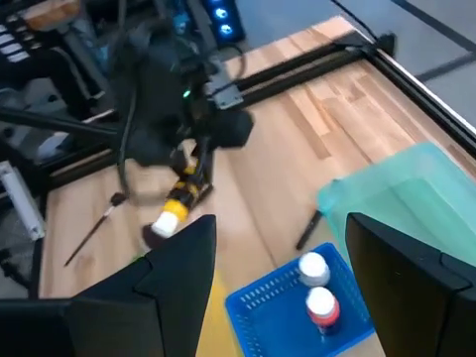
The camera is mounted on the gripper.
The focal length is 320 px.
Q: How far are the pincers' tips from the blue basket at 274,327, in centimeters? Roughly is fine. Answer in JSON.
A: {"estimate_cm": 35}
